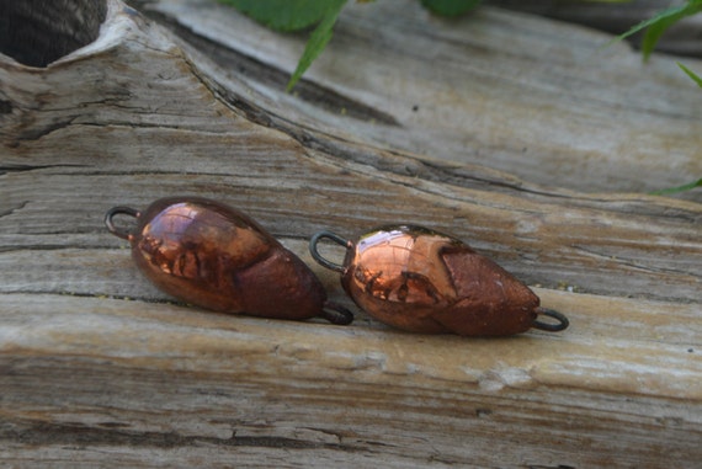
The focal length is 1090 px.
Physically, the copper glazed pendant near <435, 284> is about 4 centimeters in length.
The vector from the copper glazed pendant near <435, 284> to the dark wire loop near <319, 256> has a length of 2 centimeters.
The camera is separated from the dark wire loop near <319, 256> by 17 centimeters.
